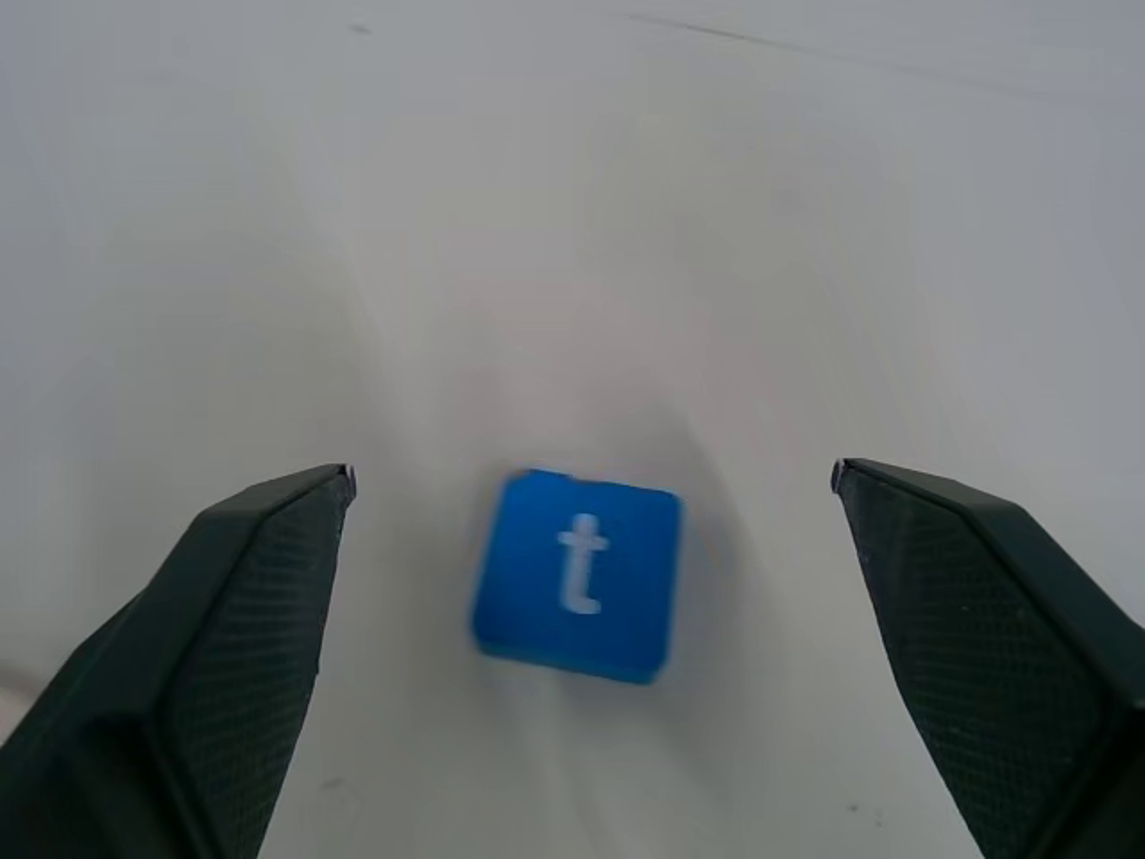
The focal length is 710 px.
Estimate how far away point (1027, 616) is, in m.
0.062
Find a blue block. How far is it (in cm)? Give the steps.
Position in the image: (578, 580)
Edges: (486, 559), (673, 591)
Apparent span = √((673 − 486)² + (591 − 559)²) = 190 px
Actual span ≈ 3.4 cm
Distance = focal length × actual span / apparent span = 710 × 3.4 / 190 = 12.7 cm
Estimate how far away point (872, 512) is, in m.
0.093
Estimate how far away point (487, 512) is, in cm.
14.0
